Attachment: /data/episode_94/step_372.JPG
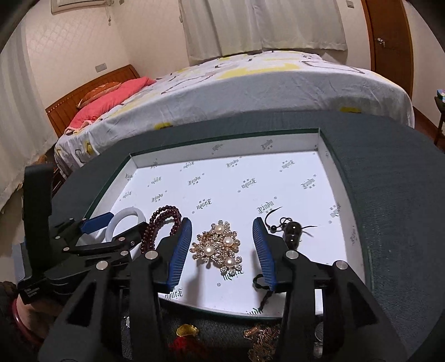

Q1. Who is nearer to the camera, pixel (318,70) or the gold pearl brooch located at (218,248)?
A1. The gold pearl brooch located at (218,248)

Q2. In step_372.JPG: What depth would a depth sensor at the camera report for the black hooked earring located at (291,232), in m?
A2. Around 0.134 meters

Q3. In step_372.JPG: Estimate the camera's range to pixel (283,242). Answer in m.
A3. Around 0.089 meters

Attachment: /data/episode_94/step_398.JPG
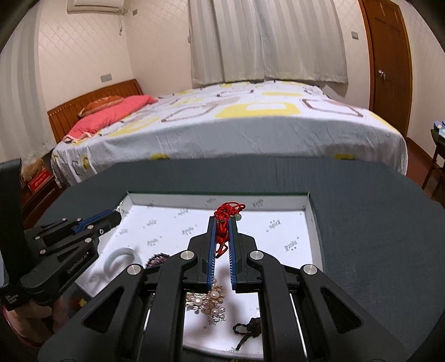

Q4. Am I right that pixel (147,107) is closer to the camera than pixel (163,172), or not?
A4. No

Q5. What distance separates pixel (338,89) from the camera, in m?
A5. Around 1.327 meters

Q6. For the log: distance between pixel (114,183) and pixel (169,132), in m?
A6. Around 0.239 meters

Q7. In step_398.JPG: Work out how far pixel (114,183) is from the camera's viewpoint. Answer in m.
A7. Around 0.441 meters

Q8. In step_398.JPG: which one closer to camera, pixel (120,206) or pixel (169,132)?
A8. Pixel (120,206)

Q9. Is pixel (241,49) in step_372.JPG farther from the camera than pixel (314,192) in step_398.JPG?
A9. Yes

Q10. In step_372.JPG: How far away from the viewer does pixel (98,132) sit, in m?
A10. Around 0.649 meters

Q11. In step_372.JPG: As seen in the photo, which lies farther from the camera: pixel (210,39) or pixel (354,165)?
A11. Pixel (210,39)

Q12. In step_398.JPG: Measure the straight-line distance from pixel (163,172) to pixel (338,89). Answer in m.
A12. Around 1.903 meters

